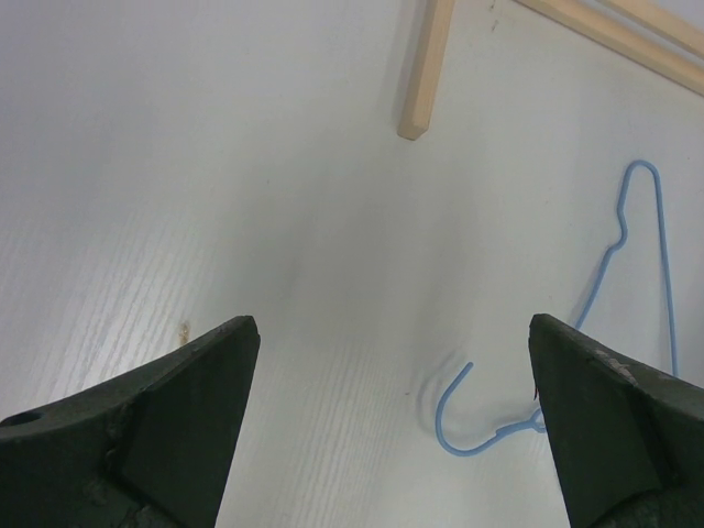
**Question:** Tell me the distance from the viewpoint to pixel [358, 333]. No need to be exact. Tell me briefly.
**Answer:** Seen from the camera, pixel [358, 333] lies at a depth of 30 cm.

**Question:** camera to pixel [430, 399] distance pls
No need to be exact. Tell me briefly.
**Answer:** In camera coordinates, pixel [430, 399] has a depth of 30 cm.

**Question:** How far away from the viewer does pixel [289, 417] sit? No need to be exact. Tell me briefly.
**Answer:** Relative to the camera, pixel [289, 417] sits at a depth of 28 cm.

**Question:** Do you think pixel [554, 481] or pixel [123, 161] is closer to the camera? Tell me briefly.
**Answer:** In the comparison between pixel [554, 481] and pixel [123, 161], the closer to the camera is pixel [123, 161].

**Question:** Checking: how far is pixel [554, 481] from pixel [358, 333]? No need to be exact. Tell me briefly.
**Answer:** The 3D distance between pixel [554, 481] and pixel [358, 333] comes to 18 cm.

